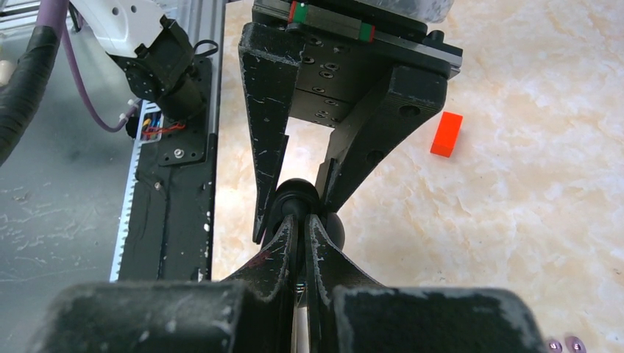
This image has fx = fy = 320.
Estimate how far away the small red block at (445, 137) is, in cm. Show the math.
Physical span ≈ 5.5 cm
Opposite edges: (440, 154), (453, 113)
Span in the image = √((453 − 440)² + (154 − 113)²) = 43 px
Distance = focal length × physical span ÷ span in the image = 320 × 5.5 ÷ 43 = 40.9 cm
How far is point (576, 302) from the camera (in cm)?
31.7
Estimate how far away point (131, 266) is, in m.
0.40
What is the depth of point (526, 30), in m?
0.47
